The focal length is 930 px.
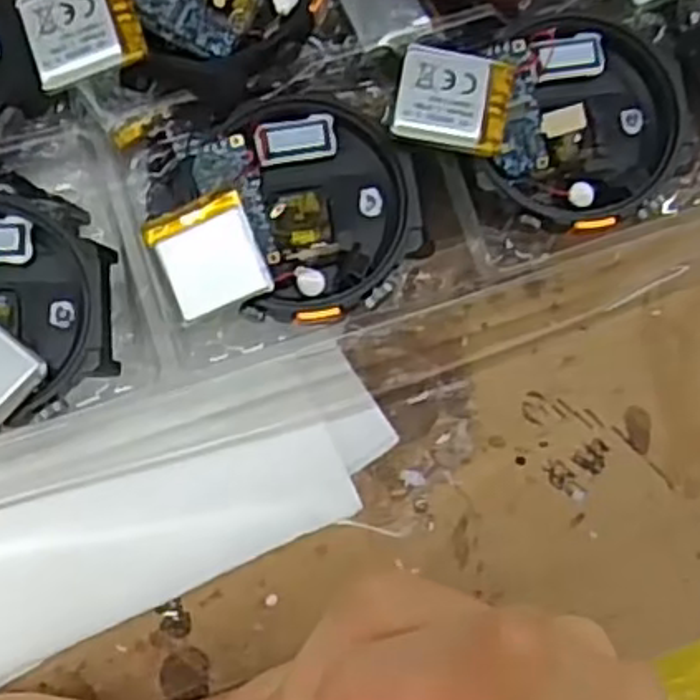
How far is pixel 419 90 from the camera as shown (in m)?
0.203

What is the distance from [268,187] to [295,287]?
24 mm

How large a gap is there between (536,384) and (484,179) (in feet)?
0.182

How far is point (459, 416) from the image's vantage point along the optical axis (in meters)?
0.234

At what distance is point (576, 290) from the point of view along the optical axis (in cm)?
24.6

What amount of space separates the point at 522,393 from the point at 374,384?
0.037m

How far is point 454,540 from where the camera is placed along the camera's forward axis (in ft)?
0.739

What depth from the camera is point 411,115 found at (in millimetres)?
200

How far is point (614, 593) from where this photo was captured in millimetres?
227

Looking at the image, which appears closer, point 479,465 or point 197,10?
point 197,10

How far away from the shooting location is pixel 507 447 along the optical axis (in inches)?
9.20

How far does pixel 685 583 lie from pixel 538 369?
62 mm

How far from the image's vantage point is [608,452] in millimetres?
237

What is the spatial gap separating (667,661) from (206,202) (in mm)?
152

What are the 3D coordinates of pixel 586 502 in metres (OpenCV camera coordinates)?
(0.058, 0.038, 0.234)

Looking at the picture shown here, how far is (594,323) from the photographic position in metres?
0.245

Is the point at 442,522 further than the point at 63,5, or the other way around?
the point at 442,522

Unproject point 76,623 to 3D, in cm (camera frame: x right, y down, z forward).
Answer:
(-6.3, 6.3, 20.7)

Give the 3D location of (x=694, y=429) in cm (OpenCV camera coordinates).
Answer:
(8.5, 2.0, 24.1)

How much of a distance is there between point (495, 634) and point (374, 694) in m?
0.020

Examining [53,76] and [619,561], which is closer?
[53,76]
